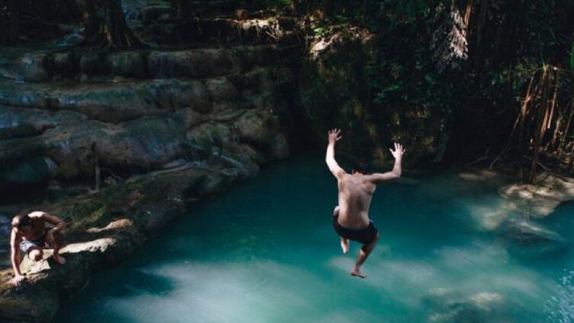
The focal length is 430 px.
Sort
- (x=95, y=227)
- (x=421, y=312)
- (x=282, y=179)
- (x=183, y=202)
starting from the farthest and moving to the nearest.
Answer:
1. (x=282, y=179)
2. (x=183, y=202)
3. (x=95, y=227)
4. (x=421, y=312)

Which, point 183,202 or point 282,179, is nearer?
point 183,202

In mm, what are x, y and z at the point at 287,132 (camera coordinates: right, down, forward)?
(13, -798, 11781)

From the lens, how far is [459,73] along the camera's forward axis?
10.2m

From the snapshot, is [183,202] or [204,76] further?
[204,76]

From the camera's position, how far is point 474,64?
1000 centimetres

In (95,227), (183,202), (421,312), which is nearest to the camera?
(421,312)

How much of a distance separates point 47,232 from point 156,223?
2.06m

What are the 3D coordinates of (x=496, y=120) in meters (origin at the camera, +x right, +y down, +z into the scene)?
(5.10, -1.00, 10.47)

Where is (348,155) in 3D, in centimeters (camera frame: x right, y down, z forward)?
(159, -16, 1109)

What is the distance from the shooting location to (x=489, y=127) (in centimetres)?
1058

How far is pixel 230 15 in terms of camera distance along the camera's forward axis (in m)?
15.3

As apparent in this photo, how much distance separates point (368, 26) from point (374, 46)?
0.66 m

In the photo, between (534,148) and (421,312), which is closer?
(421,312)

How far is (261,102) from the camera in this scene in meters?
11.4

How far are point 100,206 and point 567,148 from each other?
10203 mm

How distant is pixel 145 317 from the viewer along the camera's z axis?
18.0 feet

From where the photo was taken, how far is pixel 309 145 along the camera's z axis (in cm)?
1201

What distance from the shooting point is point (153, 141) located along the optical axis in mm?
9128

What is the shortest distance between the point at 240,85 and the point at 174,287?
638 centimetres

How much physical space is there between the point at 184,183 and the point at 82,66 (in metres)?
4.20

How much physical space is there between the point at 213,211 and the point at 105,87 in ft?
12.6

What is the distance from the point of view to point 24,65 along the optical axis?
10071 millimetres
